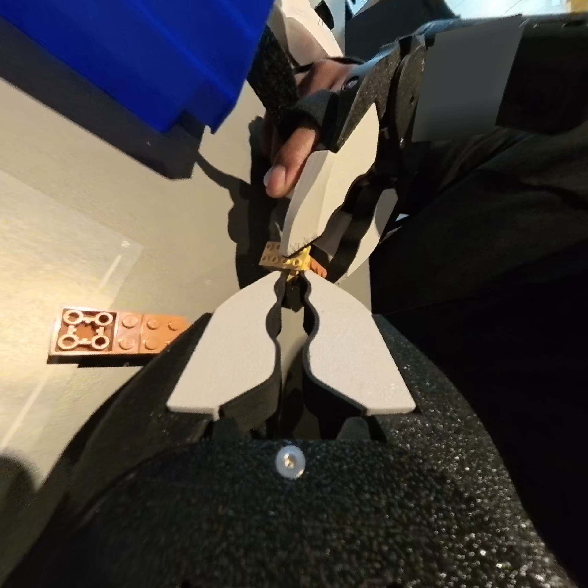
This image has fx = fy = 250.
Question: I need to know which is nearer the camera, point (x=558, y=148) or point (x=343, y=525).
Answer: point (x=343, y=525)

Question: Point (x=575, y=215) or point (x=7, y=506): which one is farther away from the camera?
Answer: point (x=575, y=215)

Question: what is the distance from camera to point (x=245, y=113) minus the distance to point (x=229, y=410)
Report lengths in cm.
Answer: ~15.4 centimeters

